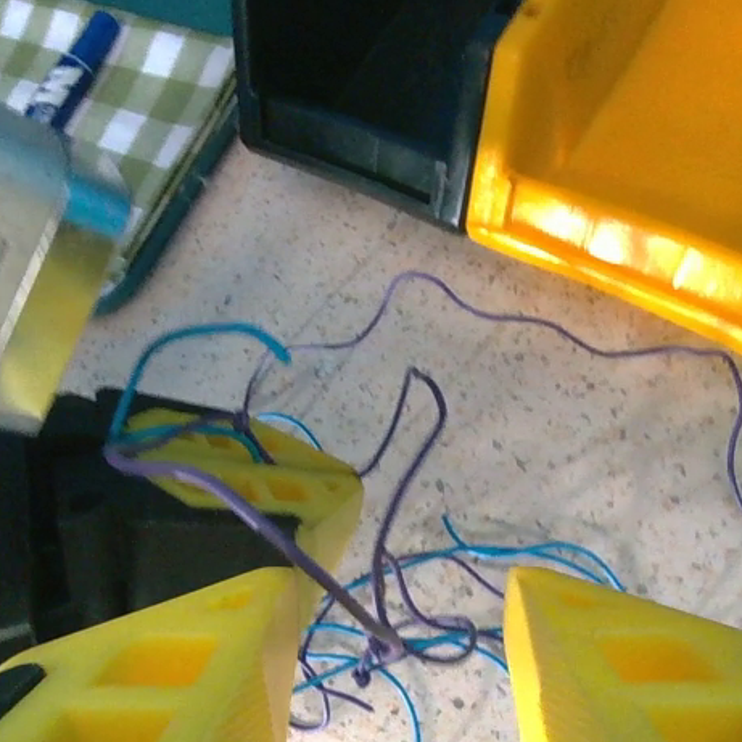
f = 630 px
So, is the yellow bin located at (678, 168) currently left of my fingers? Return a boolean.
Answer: false
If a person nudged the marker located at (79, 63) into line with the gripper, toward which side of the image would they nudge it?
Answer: right
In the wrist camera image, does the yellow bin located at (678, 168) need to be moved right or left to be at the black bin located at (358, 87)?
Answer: left
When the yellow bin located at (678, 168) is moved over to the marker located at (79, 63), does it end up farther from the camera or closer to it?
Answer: farther
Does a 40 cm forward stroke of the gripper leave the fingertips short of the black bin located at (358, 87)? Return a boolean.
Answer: false
